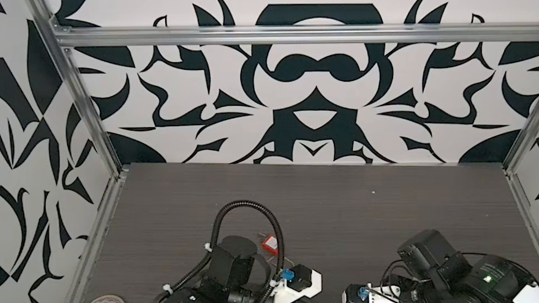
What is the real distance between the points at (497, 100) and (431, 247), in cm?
74.5
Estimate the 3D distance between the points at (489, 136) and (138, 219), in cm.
104.3
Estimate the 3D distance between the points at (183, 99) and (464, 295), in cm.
88.1
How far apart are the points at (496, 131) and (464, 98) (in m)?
0.164
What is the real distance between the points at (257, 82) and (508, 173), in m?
0.812
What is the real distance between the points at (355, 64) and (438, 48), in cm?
19.9
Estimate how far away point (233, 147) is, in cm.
123.6
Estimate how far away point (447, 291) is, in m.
0.564
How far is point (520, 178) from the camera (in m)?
1.278
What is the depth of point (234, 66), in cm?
104.2
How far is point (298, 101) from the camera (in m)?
1.120
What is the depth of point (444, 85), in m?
1.091
